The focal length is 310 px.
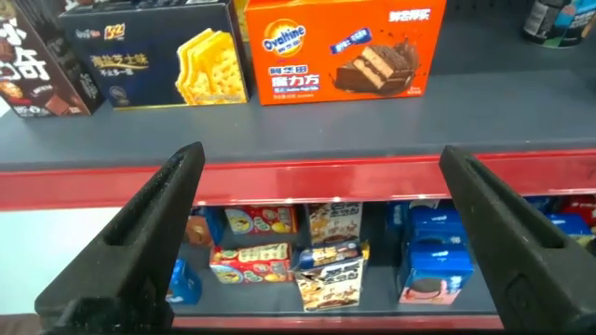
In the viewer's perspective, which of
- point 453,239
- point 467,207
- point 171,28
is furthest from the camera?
point 453,239

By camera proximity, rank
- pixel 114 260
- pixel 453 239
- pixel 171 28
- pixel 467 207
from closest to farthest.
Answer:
pixel 114 260 → pixel 467 207 → pixel 171 28 → pixel 453 239

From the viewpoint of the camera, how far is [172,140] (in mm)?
310

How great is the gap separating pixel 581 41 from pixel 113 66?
0.556 m

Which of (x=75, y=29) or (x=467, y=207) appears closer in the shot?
(x=467, y=207)

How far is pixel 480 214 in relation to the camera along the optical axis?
0.099 m

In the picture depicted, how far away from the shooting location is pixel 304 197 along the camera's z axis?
11.51 inches

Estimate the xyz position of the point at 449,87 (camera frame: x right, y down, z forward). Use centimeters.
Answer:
(16.8, -9.6, 34.0)

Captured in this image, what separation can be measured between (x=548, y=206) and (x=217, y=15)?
640mm

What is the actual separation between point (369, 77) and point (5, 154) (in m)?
0.390

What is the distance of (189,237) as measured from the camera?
68.8 cm

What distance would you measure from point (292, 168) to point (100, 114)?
0.820ft

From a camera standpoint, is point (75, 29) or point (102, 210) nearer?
point (75, 29)

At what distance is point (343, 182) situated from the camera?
0.930 feet

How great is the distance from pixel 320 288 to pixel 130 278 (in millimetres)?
500

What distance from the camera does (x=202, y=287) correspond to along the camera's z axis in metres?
0.636

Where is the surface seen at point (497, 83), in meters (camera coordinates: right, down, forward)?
(0.222, -0.100, 0.339)

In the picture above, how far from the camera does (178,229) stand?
0.325ft

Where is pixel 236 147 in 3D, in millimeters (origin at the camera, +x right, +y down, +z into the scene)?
(-60, -24, 295)

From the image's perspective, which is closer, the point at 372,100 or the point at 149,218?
the point at 149,218

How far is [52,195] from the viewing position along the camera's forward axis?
0.323m

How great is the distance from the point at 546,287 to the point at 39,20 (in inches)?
16.37

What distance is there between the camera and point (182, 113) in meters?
0.343
